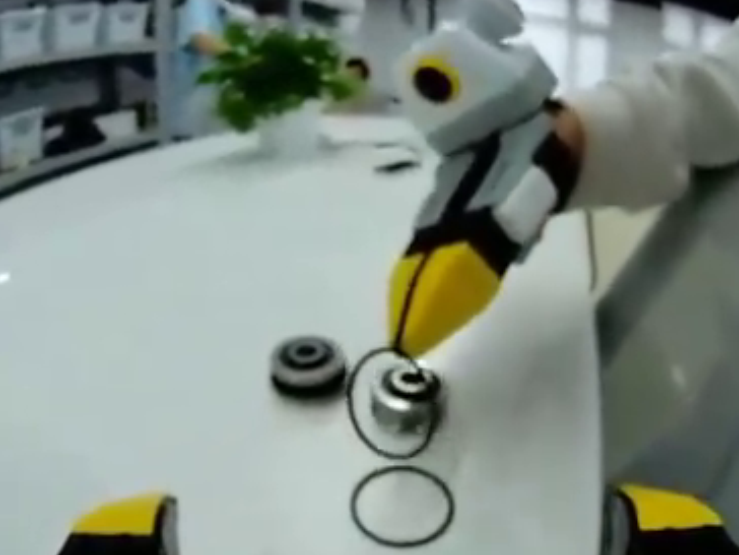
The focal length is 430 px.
Tell me how far into the scene the spot at (488, 442) sits, measured from the camera.
(A) 0.20 meters
(B) 0.11 meters
(A) 0.20 meters
Is the spot at (711, 360) less than 0.13 meters from the camera?
(A) No
(B) Yes
(A) No
Find the real distance, not the image one, between the spot at (488, 442) and the spot at (80, 37).
(A) 10.67 meters
(B) 22.31 meters
(C) 5.11 meters
(D) 2.44 meters
(D) 2.44 meters
From the camera's viewpoint, is the spot at (163, 17) closer in than the spot at (165, 295)?
(A) Yes
(B) No
(B) No
What's the camera depth reading for the spot at (725, 135)?
(A) 0.12 meters
(B) 0.21 meters
(C) 0.07 meters
(B) 0.21 meters
What's the depth of the spot at (591, 21) in this frame?
(A) 3.61 meters
(B) 7.30 meters
(A) 3.61 meters
depth of the spot at (80, 37)
(A) 0.94 meters
(B) 4.41 meters
(C) 2.64 meters
(D) 1.58 meters
(D) 1.58 meters
